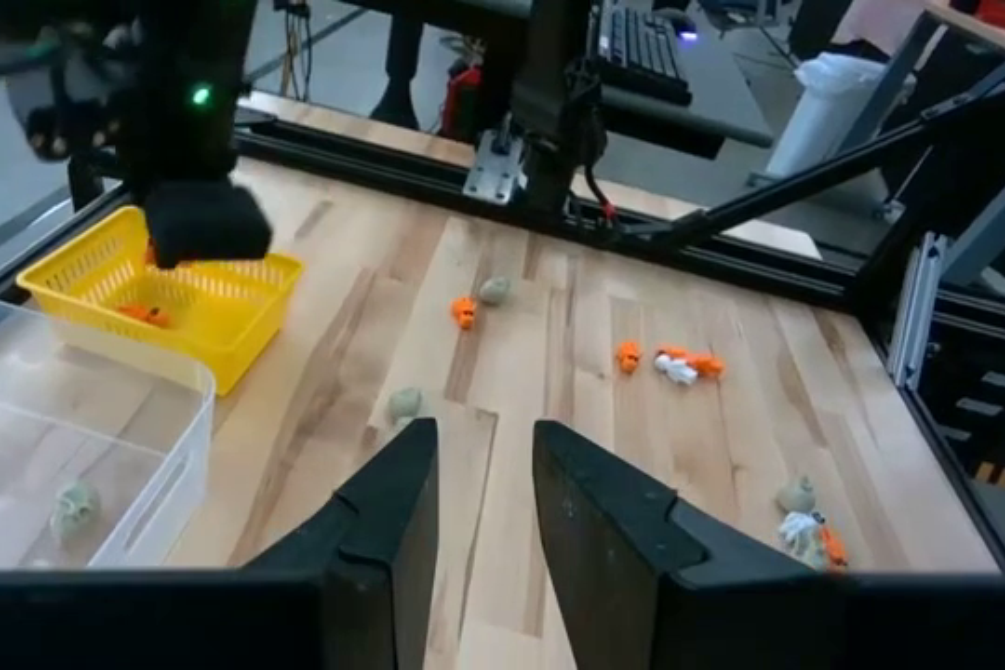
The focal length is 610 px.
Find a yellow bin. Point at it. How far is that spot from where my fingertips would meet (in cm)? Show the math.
Where the fingertips would meet: pixel (489, 446), depth ≈ 11.0 cm
Yellow bin: pixel (218, 298), depth ≈ 47.0 cm
Ahead = object depth − fingertip depth = 47.0 − 11.0 = 36.0 cm
Right of the fingertips ≈ -17.8 cm
Down from the fingertips ≈ -5.2 cm
Straight-line distance = √(ahead² + right² + down²) = √(36.0² + (-17.8)² + (-5.2)²) = 40.5 cm
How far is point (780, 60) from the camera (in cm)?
449.5
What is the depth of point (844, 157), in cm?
55.3
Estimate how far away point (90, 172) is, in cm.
55.3
